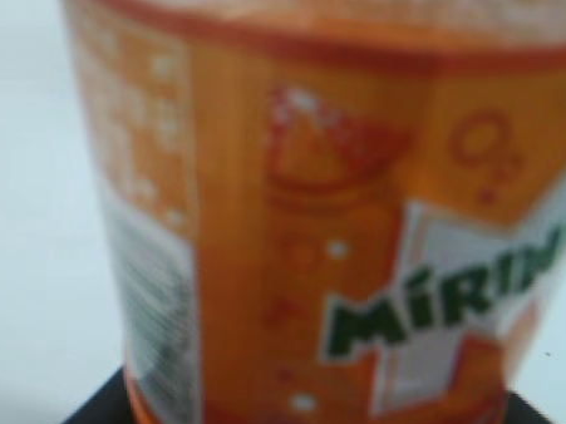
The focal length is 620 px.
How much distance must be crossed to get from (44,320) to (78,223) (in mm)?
55

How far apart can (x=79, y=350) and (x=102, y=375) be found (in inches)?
0.55

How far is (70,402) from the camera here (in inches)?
7.70

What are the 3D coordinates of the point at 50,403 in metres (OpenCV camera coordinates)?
(-0.073, 0.060, 0.195)

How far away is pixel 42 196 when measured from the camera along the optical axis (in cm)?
27.8

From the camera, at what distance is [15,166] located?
0.967 feet

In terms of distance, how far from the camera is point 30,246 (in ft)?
0.823

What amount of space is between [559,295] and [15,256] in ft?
0.711

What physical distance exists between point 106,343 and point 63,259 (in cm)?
4.9

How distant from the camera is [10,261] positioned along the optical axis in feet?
0.799

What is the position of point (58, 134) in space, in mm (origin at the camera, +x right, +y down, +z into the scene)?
(-116, -40, 321)

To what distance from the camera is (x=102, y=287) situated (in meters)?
0.236

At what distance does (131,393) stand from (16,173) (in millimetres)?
218

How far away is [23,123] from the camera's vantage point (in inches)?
12.75

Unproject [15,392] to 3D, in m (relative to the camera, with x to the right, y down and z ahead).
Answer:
(-0.085, 0.057, 0.198)

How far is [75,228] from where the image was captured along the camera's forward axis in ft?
0.861

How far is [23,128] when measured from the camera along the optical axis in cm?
32.1

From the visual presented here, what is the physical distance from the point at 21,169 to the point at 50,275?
0.077 meters
